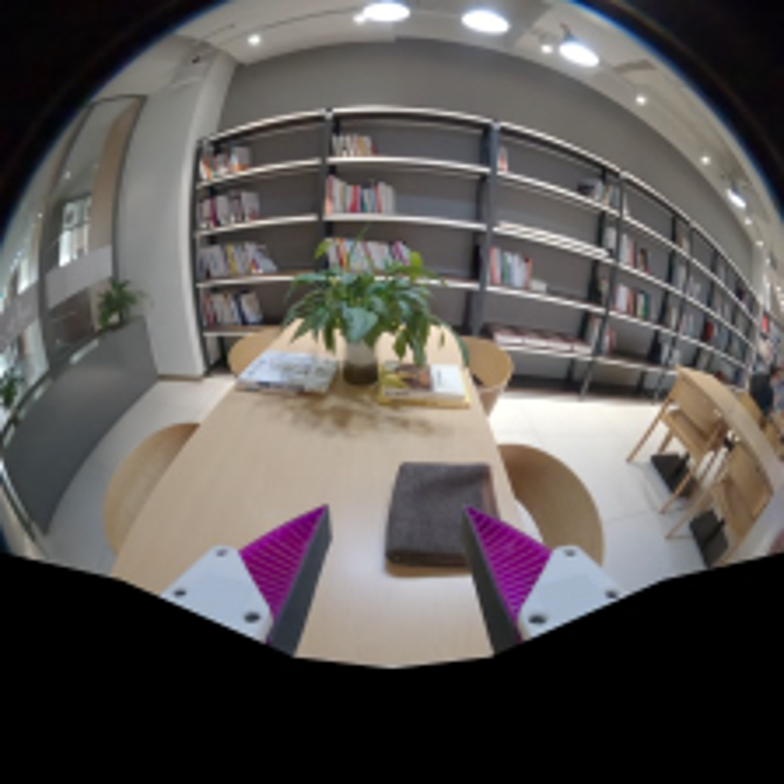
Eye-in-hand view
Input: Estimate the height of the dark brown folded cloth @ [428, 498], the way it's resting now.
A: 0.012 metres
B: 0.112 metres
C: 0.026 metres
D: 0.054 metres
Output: D
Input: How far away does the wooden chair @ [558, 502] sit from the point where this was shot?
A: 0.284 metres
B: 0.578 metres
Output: B
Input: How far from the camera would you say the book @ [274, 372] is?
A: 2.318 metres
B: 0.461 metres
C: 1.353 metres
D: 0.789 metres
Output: D
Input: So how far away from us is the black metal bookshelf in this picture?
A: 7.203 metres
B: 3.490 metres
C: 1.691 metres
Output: C
